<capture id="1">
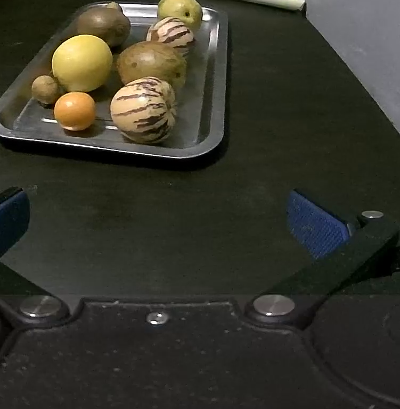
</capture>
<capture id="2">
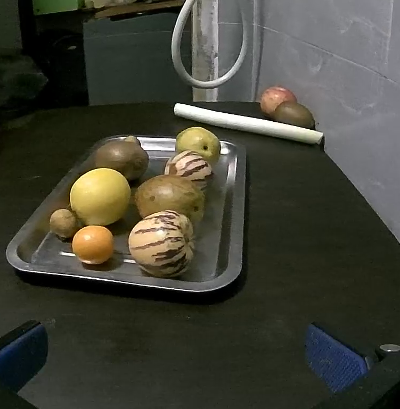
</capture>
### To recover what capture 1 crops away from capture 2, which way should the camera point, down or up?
up

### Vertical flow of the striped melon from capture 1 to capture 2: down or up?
down

